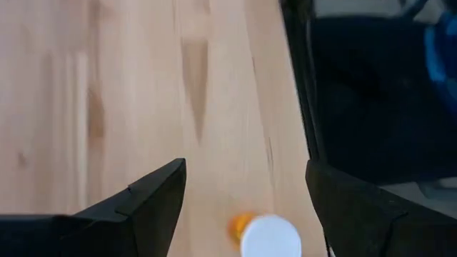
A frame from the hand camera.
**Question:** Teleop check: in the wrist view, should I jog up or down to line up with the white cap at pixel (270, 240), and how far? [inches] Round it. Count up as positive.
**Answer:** -4

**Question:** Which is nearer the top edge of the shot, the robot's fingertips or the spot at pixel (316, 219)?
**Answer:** the robot's fingertips

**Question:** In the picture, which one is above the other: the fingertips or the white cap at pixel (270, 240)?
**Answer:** the fingertips

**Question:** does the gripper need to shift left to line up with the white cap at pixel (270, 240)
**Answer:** no

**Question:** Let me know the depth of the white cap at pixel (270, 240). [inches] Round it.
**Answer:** 8

